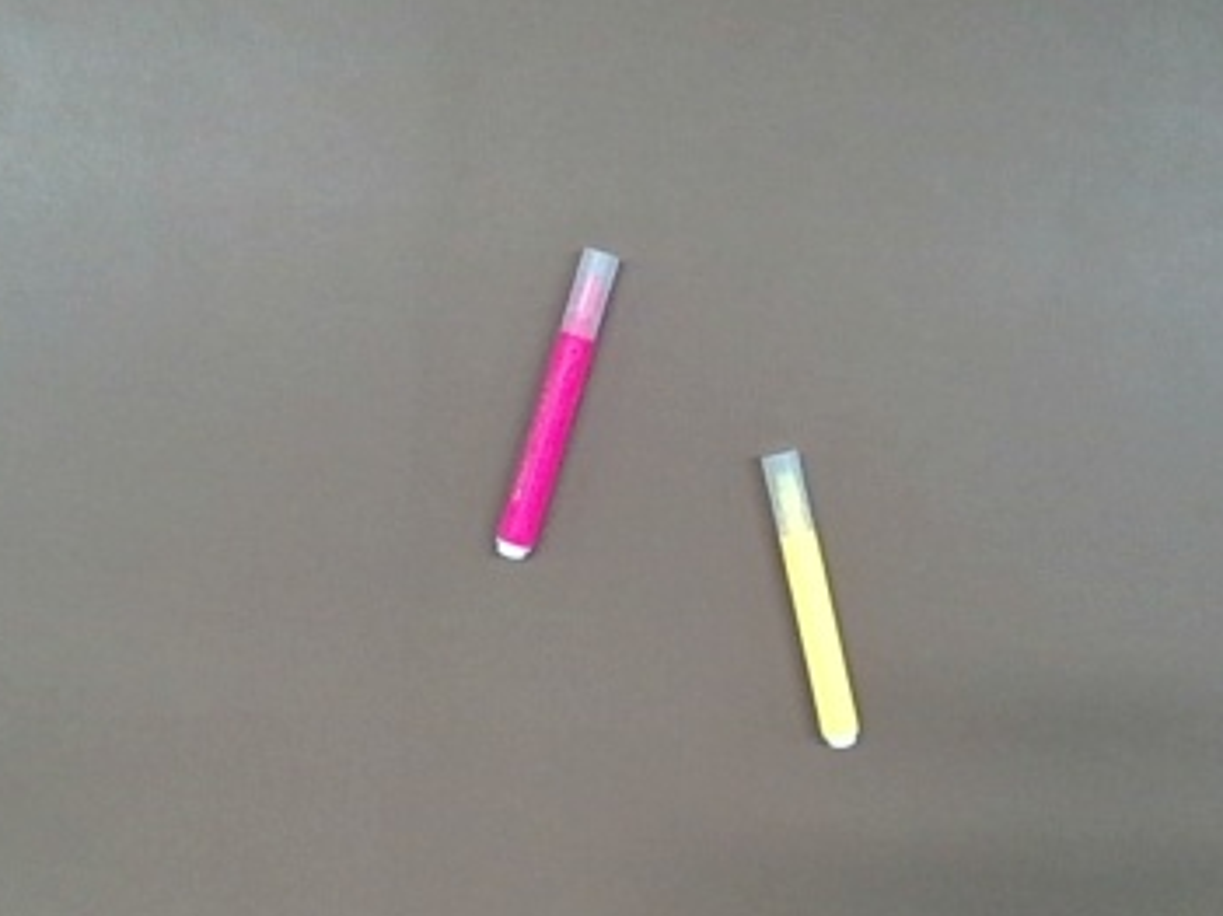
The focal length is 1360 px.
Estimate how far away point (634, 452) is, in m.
0.582
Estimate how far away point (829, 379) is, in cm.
57.2
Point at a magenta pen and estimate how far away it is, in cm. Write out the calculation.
Pixel: (595, 274)
Edge pixels: (510, 558), (604, 254)
Span in the image = √((604 − 510)² + (558 − 254)²) = 318 px
True span ≈ 13.4 cm
Distance from the camera = focal length × true span / span in the image = 1360 × 13.4 / 318 = 57.3 cm
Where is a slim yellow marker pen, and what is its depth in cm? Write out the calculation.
Pixel: (780, 470)
Edge pixels: (780, 452), (843, 746)
Span in the image = √((843 − 780)² + (746 − 452)²) = 301 px
True span ≈ 13.2 cm
Distance from the camera = focal length × true span / span in the image = 1360 × 13.2 / 301 = 59.6 cm
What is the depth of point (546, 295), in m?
0.570
